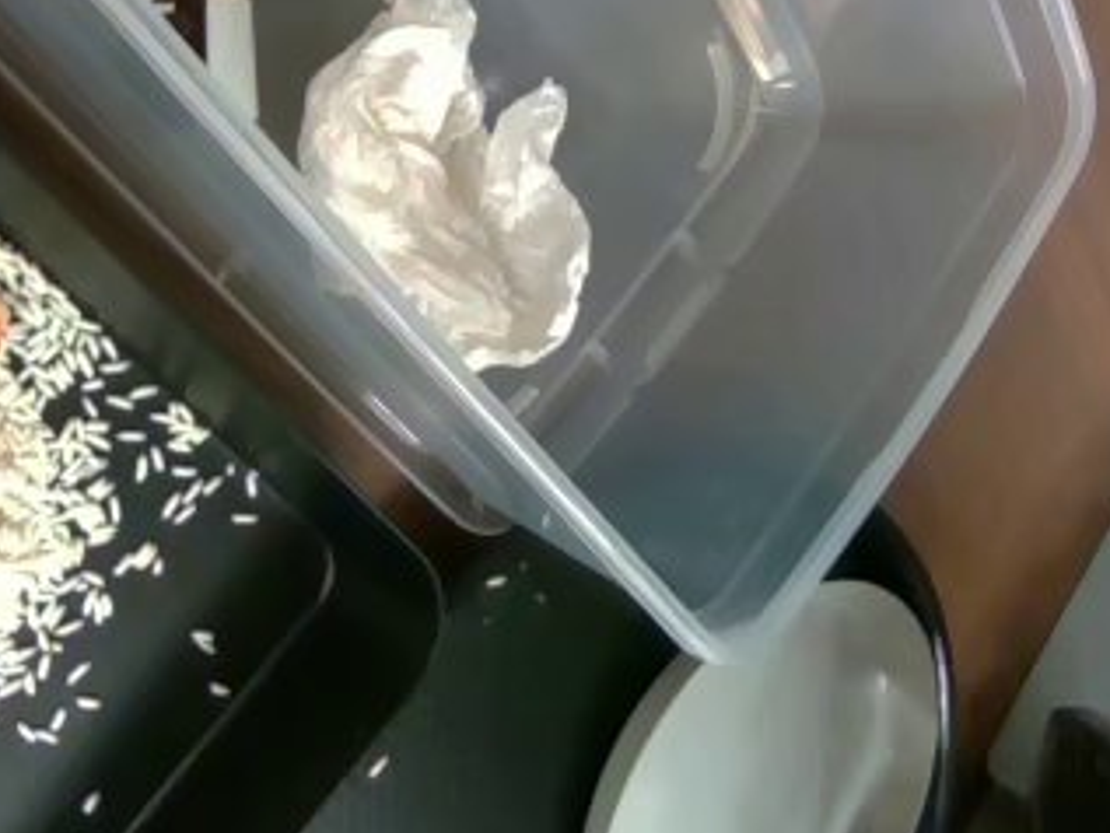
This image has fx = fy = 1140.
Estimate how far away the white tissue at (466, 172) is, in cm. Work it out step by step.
Actual span ≈ 7.3 cm
Endpoints: (353, 46), (578, 296)
Apparent span = sqrt((578 - 353)^2 + (296 - 46)^2) = 336 px
Distance from the camera = focal length * actual span / apparent span = 1140 * 7.3 / 336 = 24.8 cm
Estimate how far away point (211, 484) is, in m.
0.284
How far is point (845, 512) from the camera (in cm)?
26.7
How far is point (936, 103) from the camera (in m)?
0.322
